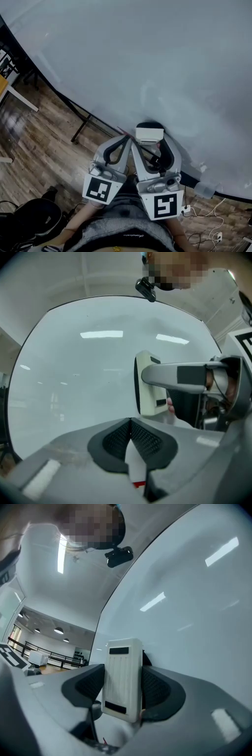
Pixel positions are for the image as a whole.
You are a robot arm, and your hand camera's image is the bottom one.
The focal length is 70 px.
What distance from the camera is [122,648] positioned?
0.317ft

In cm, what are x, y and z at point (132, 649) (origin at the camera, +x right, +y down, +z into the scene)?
(0.9, 2.5, 9.5)

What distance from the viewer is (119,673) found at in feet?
0.28

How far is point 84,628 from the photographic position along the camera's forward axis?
2.63m

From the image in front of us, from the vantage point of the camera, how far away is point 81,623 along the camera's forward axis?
2579 millimetres

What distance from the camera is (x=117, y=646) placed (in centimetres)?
9.9

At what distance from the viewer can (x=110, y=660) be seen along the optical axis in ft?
0.32

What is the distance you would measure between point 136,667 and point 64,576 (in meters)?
2.84

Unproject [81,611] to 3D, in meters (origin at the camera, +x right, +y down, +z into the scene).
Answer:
(-1.774, -0.737, 2.636)

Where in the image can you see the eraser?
(123,674)

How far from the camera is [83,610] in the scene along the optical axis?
265.8cm

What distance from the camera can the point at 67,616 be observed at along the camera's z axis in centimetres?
230.5
